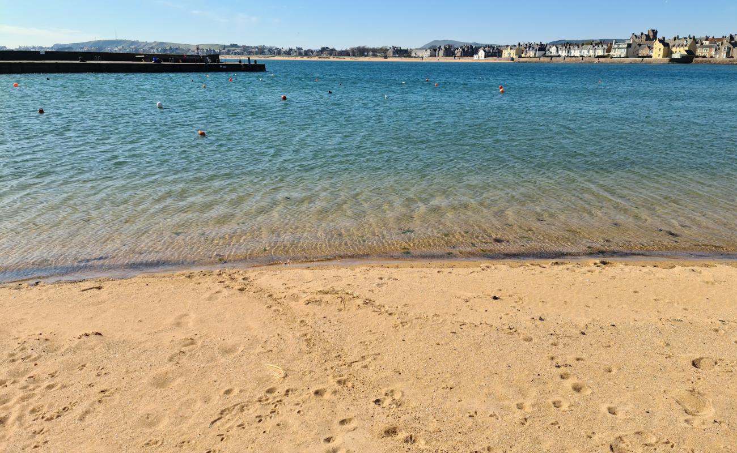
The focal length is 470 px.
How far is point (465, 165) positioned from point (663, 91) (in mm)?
43330

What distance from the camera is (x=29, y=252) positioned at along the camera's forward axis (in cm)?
872

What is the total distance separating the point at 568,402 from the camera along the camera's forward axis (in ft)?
14.6

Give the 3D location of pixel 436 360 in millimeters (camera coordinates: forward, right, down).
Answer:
(5180, 748, 1468)

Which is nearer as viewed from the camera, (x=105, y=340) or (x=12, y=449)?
(x=12, y=449)

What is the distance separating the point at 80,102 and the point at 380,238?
30600mm

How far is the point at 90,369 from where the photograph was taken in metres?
5.03

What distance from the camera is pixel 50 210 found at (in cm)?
1078

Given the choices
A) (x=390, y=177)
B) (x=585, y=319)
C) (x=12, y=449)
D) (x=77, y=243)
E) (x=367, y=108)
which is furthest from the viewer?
(x=367, y=108)

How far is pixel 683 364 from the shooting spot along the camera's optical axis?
5.05 metres

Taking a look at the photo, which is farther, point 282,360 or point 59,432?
point 282,360

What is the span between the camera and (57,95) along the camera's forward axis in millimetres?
35469

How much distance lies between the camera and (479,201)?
11.9 metres

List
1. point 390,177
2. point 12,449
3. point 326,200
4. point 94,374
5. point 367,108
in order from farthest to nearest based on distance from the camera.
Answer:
point 367,108 > point 390,177 > point 326,200 > point 94,374 > point 12,449

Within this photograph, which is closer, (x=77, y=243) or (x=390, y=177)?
(x=77, y=243)

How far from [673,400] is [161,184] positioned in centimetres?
1260

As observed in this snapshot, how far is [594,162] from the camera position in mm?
16391

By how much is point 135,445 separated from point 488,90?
51.4m

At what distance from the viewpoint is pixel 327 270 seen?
26.7ft

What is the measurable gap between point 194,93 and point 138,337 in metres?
40.7

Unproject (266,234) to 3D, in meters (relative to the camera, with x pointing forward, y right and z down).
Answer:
(9.80, -2.12, 0.17)

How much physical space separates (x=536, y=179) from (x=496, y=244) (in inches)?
218

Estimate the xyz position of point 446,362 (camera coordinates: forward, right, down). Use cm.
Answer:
(514, 85, 148)
